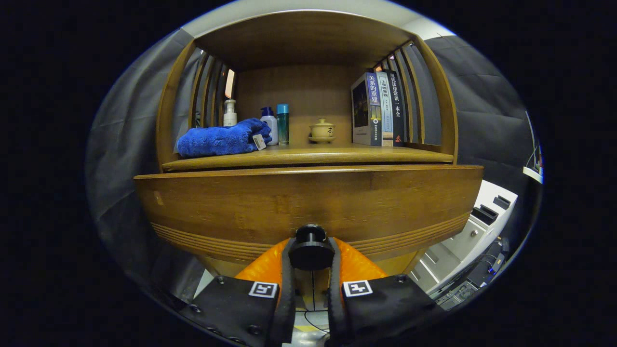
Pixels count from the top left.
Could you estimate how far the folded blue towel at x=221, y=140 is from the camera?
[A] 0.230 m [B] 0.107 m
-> [A] 0.230 m
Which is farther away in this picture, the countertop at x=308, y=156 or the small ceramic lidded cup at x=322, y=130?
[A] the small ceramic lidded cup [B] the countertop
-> [A] the small ceramic lidded cup
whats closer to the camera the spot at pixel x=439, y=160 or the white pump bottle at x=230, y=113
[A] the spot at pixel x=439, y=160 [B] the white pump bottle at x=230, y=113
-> [A] the spot at pixel x=439, y=160
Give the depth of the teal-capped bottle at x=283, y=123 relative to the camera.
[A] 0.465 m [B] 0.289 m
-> [A] 0.465 m
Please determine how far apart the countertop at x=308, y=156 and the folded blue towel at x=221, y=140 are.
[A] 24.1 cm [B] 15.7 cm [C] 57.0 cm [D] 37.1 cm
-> [B] 15.7 cm
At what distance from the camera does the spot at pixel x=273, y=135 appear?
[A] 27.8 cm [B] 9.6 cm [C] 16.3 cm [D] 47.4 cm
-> [D] 47.4 cm
